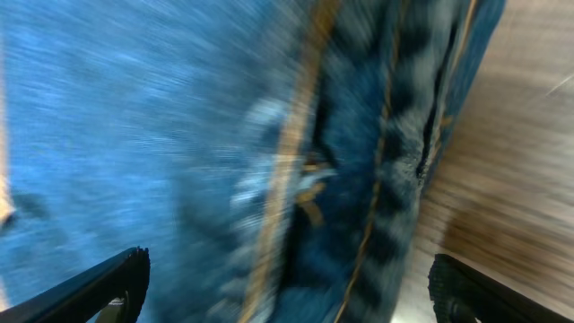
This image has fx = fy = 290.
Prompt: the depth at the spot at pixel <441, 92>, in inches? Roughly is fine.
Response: It's 4 inches away.

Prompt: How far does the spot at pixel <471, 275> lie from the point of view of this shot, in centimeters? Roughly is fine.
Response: Close to 8 centimeters.

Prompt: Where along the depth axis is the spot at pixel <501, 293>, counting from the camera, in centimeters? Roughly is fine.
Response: 7 centimeters or so.

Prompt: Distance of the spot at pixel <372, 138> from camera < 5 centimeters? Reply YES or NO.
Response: NO.

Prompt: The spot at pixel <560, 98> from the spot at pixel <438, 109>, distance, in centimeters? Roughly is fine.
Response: The distance is about 3 centimeters.

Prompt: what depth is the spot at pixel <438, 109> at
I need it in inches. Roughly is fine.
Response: 4 inches, roughly.

